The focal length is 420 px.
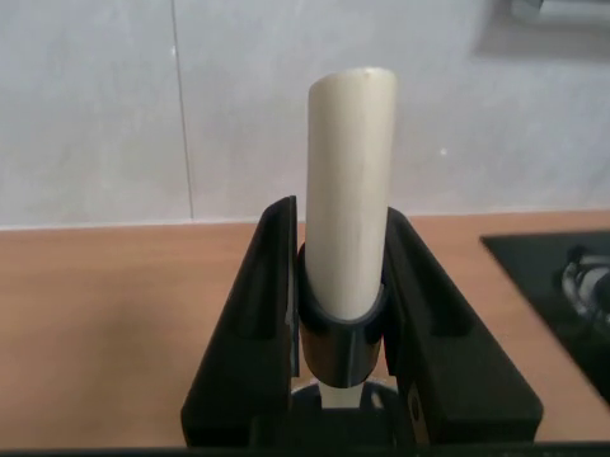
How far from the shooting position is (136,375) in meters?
0.469

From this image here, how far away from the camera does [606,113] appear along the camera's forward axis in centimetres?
65.9

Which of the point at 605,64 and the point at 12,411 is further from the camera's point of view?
the point at 605,64

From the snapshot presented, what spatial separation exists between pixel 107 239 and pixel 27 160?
6.71 inches

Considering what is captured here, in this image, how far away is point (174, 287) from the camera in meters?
0.580

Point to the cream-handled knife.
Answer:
[350,165]

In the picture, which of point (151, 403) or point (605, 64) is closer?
point (151, 403)

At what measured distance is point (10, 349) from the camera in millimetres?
471

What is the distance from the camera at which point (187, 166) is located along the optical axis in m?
0.675

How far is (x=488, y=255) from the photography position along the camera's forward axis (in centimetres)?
68.4

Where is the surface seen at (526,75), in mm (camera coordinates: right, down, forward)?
(335, -232, 620)

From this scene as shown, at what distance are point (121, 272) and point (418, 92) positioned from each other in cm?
51.4

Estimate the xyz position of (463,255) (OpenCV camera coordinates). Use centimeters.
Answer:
(26.2, 4.5, 68.2)

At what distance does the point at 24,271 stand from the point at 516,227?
0.794m

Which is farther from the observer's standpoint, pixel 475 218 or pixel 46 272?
pixel 475 218

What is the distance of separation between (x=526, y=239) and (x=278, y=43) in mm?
514

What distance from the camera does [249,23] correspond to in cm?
54.4

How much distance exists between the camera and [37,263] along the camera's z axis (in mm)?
578
